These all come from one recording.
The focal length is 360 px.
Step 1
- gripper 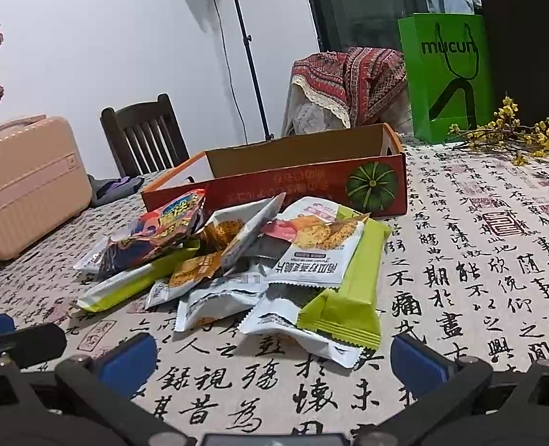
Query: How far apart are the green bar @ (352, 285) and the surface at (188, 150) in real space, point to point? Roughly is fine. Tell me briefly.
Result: Looks like 149 centimetres.
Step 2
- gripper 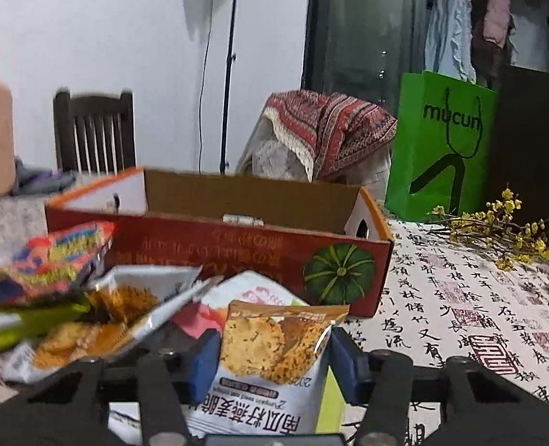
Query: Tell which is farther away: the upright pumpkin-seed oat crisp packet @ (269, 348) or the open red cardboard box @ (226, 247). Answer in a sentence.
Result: The open red cardboard box lies farther out.
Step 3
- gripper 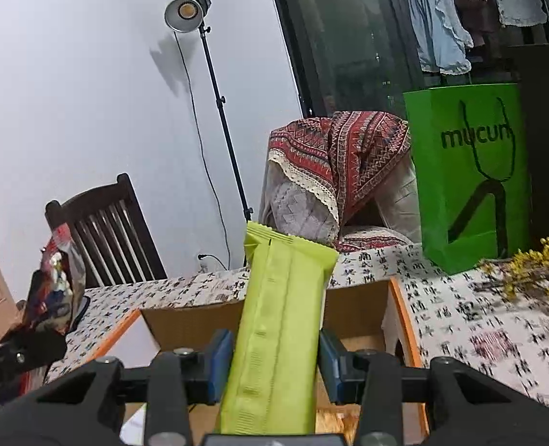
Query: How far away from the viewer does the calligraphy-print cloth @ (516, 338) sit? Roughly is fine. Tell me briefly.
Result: About 31 centimetres from the camera.
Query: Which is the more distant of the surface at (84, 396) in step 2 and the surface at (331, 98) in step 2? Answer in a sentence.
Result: The surface at (331, 98) in step 2 is farther.
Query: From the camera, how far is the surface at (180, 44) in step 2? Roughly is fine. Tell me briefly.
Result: Roughly 165 centimetres from the viewpoint.
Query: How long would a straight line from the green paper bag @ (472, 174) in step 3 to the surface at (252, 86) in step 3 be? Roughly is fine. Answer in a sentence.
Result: The distance is about 149 centimetres.
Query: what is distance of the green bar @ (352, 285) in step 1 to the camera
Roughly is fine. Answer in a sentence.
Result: Its depth is about 24 centimetres.
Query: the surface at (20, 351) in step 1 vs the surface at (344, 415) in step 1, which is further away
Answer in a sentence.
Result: The surface at (344, 415) in step 1 is more distant.
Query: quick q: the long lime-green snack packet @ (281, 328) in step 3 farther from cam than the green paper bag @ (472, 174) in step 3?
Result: no
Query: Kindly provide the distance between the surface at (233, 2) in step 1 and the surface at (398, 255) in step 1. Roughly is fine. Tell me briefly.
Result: About 192 centimetres.
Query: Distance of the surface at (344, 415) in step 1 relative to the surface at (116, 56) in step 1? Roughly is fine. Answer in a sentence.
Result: It's about 135 centimetres.
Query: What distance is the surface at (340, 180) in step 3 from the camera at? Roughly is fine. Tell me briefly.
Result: Depth: 108 centimetres.
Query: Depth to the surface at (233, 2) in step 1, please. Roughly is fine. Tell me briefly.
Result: Somewhere near 172 centimetres.
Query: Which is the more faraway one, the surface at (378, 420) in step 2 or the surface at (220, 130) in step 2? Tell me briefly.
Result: The surface at (220, 130) in step 2.
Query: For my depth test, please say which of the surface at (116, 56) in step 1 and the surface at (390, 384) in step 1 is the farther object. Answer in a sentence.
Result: The surface at (116, 56) in step 1 is the more distant one.
